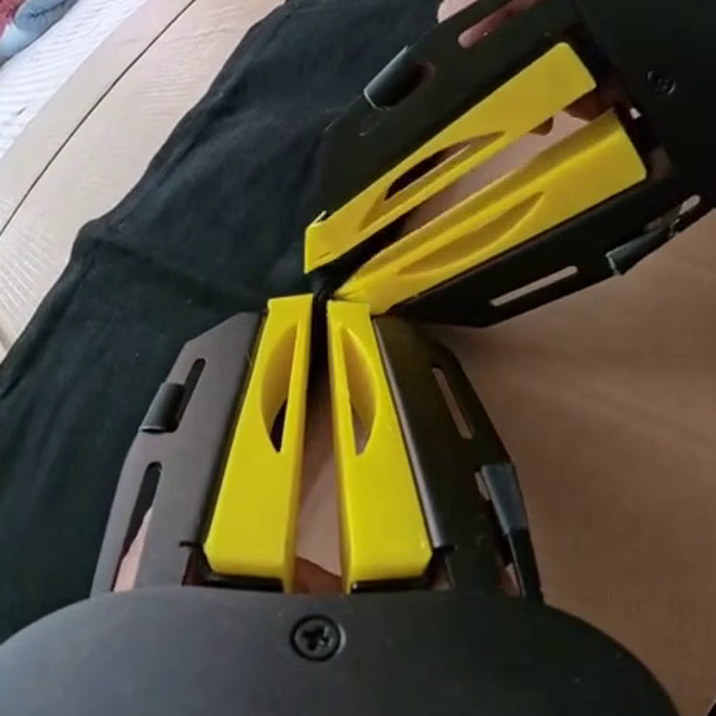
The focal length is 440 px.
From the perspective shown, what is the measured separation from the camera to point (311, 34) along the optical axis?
345 mm

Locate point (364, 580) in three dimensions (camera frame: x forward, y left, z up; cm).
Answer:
(6.7, -0.2, -3.6)

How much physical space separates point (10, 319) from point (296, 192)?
1.328ft

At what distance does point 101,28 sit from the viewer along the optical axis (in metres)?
0.896

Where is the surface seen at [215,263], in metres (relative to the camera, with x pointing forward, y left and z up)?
(0.280, 0.096, 0.063)

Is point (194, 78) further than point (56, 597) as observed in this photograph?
Yes

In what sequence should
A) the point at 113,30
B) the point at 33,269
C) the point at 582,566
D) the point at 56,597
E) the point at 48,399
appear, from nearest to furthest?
the point at 582,566 < the point at 56,597 < the point at 48,399 < the point at 33,269 < the point at 113,30

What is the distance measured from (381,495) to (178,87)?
0.581m

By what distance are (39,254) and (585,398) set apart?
22.96 inches

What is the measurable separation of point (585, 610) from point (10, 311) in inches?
23.87

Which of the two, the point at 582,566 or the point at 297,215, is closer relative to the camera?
the point at 582,566

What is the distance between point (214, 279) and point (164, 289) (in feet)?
0.160

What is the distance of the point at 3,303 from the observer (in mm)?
437

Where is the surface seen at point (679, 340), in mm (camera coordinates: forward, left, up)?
(192, -165, 4)

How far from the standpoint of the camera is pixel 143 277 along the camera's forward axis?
0.304 meters

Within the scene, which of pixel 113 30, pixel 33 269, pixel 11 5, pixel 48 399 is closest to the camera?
pixel 48 399

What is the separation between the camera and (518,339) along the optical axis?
223mm

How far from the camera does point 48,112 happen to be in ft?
2.190

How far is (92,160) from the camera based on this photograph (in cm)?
47.8

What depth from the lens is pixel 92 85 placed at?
2.016ft

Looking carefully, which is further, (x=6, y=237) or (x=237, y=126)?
(x=6, y=237)

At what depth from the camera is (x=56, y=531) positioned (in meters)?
0.263

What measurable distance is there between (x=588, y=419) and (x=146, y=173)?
0.421m
